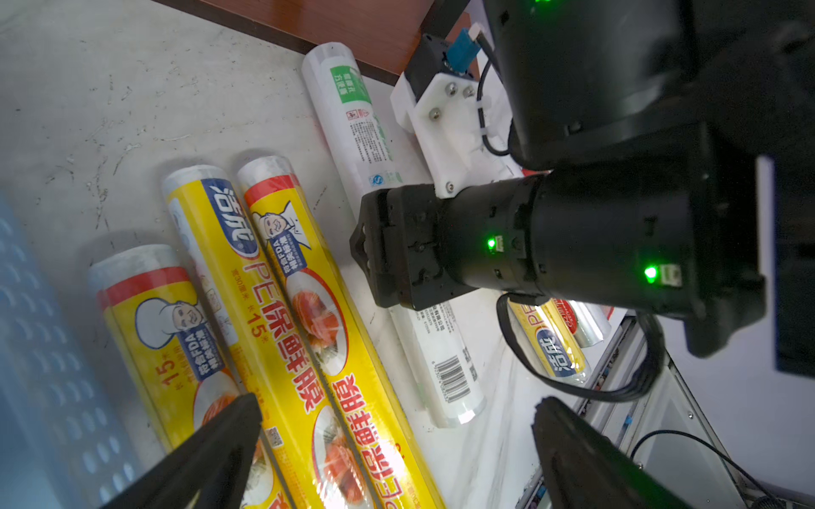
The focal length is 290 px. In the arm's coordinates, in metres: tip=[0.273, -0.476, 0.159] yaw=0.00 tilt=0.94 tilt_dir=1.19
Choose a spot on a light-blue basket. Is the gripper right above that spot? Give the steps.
Light-blue basket: at (69, 463)
Going straight down, the gripper lands at: (326, 392)
Offset right in the picture ≈ -0.100 m
Offset up in the picture ≈ -0.017 m
Picture right, in the arm's axes = (cos(yaw), sin(yaw)) = (cos(0.00), sin(0.00)) = (1.000, 0.000)
Picture up, in the arm's axes = (-sin(yaw), cos(yaw)) = (0.000, 1.000)
Move = offset right × picture right + offset up × picture up = -0.100 × (1.000, 0.000) + (-0.017) × (0.000, 1.000) = (-0.100, -0.017) m
Goal = tip + move = (0.273, -0.476) + (-0.100, -0.017) = (0.173, -0.493) m
Distance to move = √((-0.100)² + (-0.017)²) = 0.101 m
Lined up (within 0.02 m)? 0.101 ≥ 0.02, so no
